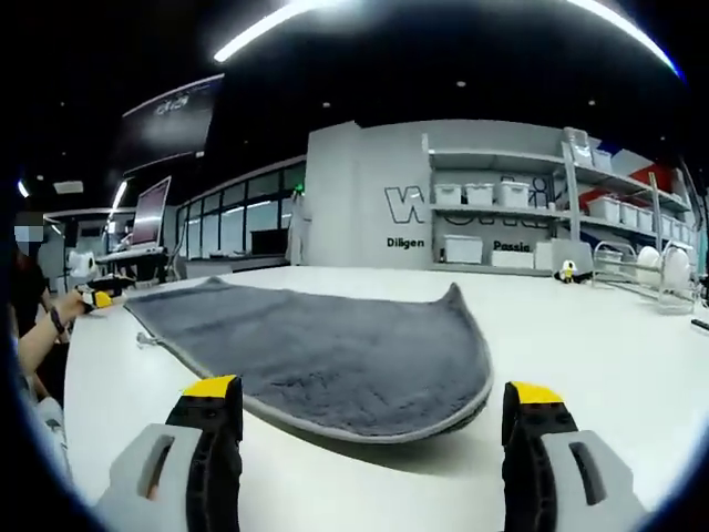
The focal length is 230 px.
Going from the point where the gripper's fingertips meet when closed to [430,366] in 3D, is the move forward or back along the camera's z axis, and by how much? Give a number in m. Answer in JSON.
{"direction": "forward", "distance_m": 0.062}

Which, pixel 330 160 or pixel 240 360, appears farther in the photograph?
pixel 330 160

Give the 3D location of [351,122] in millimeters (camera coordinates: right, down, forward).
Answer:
(-235, -2111, 2669)

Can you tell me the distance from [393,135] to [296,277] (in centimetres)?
273.4

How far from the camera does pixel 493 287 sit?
0.60 m

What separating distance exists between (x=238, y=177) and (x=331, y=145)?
9.423 ft

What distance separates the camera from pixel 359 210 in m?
2.94

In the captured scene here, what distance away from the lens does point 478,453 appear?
0.291 feet

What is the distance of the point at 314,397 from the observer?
146 millimetres

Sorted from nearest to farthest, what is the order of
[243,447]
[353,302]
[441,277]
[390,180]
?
[243,447] < [353,302] < [441,277] < [390,180]

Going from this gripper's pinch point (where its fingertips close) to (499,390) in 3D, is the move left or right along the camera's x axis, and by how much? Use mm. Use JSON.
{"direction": "right", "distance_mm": 89}

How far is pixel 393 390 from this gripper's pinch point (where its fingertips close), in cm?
3.9

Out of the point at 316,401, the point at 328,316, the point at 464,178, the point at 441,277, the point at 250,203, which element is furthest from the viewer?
the point at 250,203

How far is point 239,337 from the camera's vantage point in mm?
240

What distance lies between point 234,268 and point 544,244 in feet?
10.70

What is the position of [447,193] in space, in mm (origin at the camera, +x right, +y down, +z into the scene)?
(775, -838, 2132)

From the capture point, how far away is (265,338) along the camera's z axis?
24.5 centimetres

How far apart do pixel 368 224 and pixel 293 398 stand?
2.90 meters

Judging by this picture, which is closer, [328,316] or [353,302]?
[328,316]

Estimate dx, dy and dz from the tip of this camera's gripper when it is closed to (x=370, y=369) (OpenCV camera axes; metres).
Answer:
(-0.010, 0.023, 0.061)

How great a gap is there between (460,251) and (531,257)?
76.1 centimetres

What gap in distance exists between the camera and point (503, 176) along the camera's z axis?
2.26 m

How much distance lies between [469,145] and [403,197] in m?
1.11

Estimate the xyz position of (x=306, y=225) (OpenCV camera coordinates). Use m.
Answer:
(-0.815, -0.678, 2.919)

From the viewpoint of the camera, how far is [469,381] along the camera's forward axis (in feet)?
0.52

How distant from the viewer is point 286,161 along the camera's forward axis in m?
3.83

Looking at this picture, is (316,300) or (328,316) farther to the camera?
(316,300)
